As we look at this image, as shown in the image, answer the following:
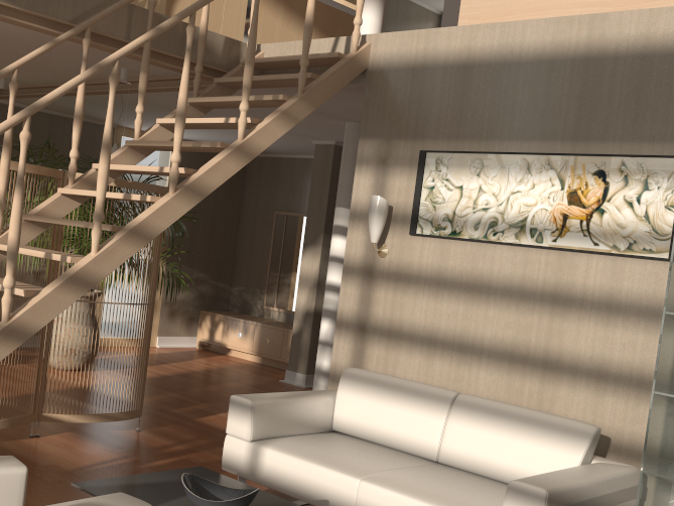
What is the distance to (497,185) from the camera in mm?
4850

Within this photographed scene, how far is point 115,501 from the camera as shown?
2505 millimetres

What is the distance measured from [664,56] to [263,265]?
6.87 metres

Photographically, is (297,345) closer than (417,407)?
No

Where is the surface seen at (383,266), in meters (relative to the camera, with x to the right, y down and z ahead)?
(0.27, 0.08, 5.32)

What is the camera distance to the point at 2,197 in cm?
477

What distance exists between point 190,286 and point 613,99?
22.5 ft

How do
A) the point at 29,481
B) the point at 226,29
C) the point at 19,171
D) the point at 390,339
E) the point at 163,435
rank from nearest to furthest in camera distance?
the point at 19,171
the point at 29,481
the point at 390,339
the point at 163,435
the point at 226,29

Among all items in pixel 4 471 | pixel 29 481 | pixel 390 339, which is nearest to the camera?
pixel 4 471

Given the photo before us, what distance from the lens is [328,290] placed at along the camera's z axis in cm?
725

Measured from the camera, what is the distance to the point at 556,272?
15.1 ft

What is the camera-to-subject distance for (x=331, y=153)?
8.68 meters

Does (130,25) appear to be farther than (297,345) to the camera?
No

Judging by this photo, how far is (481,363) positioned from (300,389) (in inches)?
153

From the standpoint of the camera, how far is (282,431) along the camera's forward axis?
4.53 m

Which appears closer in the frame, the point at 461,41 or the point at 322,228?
the point at 461,41

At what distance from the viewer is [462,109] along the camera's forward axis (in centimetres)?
505

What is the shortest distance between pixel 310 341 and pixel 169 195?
173 inches

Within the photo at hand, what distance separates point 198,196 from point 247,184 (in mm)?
6407

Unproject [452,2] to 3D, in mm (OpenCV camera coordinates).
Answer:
(1215, -2635, 9587)

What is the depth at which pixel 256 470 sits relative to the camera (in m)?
4.32

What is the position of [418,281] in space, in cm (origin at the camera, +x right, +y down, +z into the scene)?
(47, 17, 515)

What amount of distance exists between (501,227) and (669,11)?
51.4 inches
